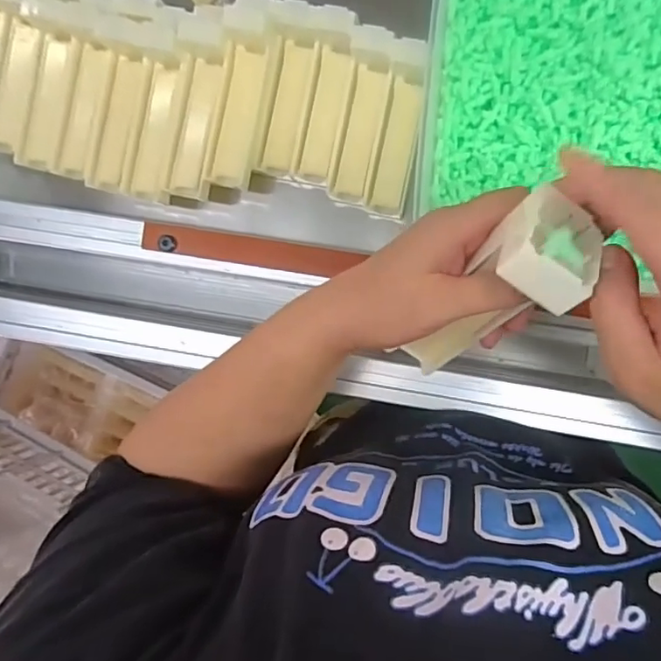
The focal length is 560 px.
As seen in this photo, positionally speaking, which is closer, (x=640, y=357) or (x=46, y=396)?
(x=640, y=357)

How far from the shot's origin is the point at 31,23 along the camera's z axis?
0.521 metres

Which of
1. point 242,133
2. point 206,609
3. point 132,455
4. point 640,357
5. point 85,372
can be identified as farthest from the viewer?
point 85,372

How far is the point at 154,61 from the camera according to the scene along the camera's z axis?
1.657ft

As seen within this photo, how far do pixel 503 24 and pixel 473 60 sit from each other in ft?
0.112

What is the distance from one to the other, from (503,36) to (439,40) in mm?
51

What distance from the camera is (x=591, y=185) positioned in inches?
8.02

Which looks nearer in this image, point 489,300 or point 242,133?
point 489,300

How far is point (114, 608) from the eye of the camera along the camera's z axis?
0.711 feet

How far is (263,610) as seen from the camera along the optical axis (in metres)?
0.217

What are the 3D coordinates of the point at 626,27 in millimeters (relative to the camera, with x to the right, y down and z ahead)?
(223, -227, 395)

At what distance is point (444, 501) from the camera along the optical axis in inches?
10.49

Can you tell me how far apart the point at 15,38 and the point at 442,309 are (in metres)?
0.503

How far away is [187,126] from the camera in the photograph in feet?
1.649

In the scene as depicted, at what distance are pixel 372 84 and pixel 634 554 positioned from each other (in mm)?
421

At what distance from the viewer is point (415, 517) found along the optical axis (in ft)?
0.841

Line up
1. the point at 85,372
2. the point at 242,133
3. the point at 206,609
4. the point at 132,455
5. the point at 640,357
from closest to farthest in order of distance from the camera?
the point at 640,357
the point at 206,609
the point at 132,455
the point at 242,133
the point at 85,372

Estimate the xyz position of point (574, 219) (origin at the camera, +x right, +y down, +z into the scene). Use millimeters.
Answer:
(104, -47, 226)

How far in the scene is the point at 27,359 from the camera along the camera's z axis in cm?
104.7

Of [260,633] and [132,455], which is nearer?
[260,633]

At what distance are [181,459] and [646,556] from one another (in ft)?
0.787

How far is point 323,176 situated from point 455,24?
0.164 meters

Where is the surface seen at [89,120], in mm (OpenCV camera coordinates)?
(-210, -188, 520)
